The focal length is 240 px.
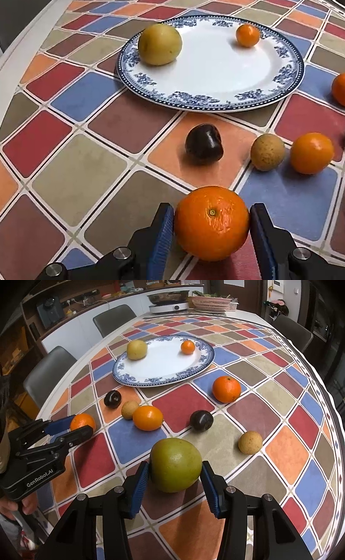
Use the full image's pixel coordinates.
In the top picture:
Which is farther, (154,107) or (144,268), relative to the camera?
(154,107)

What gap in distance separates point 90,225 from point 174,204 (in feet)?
0.206

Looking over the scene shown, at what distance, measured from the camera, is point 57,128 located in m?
0.218

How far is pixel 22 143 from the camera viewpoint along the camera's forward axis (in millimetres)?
212

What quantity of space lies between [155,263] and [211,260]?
40 mm

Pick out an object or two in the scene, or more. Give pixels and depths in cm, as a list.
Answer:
- yellow fruit (160, 43): 23.3 cm
- small orange (247, 35): 26.2 cm
- blue-rimmed white plate (214, 109): 19.4 cm
- large orange (211, 222): 10.4 cm

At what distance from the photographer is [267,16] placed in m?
0.360

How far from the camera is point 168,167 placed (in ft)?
0.583

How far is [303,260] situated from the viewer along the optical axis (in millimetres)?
66

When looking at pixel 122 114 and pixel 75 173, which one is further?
pixel 122 114

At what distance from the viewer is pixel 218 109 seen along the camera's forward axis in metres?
0.193

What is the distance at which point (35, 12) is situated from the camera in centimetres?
69.0

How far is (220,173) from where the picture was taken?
0.558 feet

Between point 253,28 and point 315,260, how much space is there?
276 millimetres

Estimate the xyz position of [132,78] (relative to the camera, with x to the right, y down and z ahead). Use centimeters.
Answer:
(-4.3, -6.2, 23.4)

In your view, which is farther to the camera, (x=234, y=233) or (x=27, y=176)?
(x=27, y=176)

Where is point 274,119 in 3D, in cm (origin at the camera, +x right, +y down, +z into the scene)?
(9.1, -2.0, 20.0)

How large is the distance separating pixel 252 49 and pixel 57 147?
0.825ft
